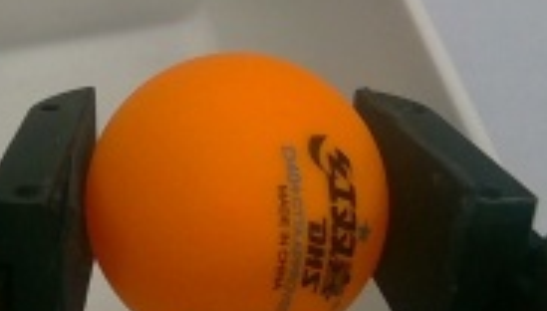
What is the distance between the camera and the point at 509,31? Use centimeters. About 25.3 cm
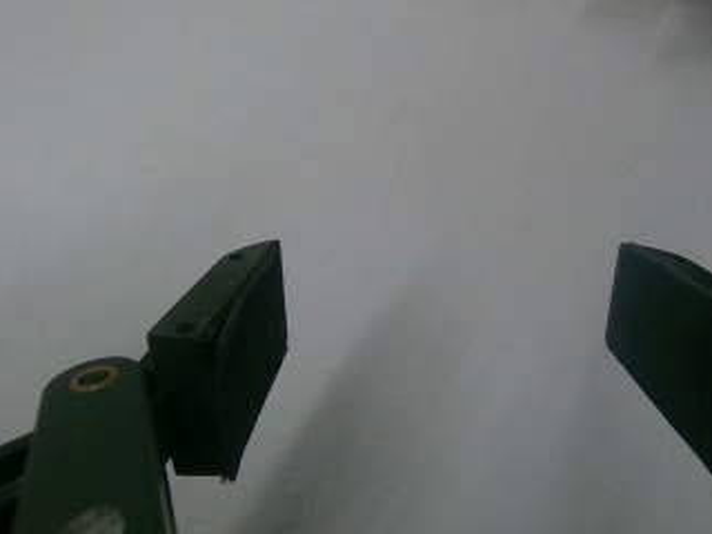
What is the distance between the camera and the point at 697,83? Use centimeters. About 22.4 cm
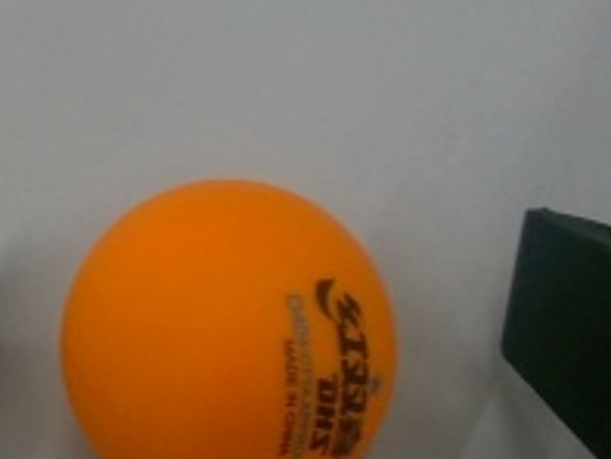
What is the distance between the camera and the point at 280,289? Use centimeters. About 6.6 cm
